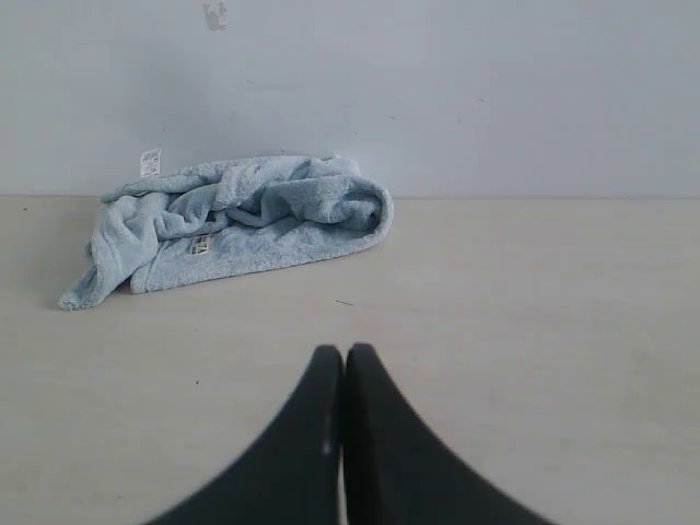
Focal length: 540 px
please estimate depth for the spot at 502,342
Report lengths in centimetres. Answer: 42.1 centimeters.
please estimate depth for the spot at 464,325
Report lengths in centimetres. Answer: 44.3 centimeters.
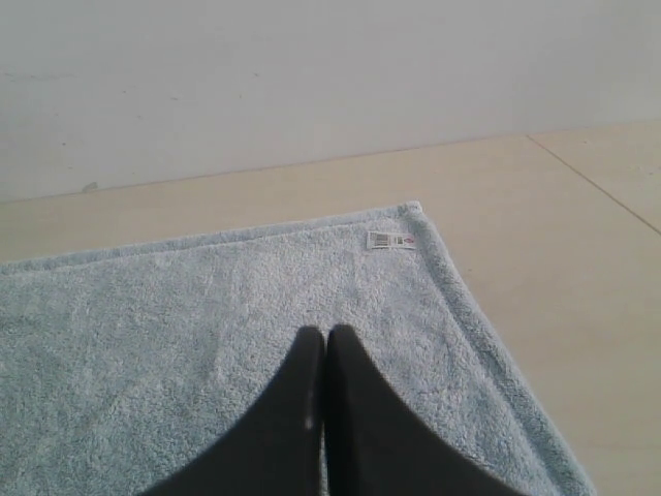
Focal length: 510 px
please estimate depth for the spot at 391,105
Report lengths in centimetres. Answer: 65.5 centimeters.
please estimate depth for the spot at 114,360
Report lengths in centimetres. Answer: 38.5 centimeters.
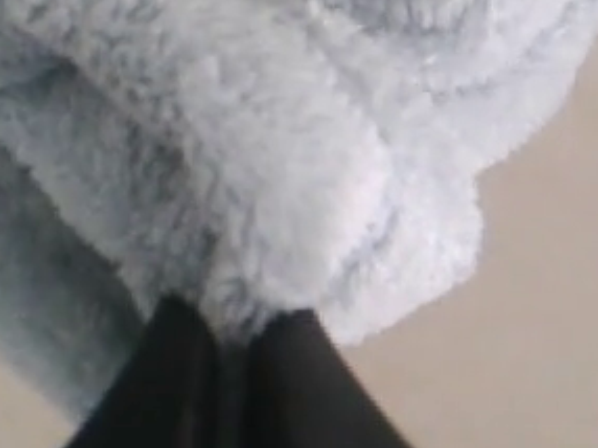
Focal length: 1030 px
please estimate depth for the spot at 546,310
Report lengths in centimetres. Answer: 25.7 centimeters.
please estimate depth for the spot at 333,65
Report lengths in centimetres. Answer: 13.0 centimeters.
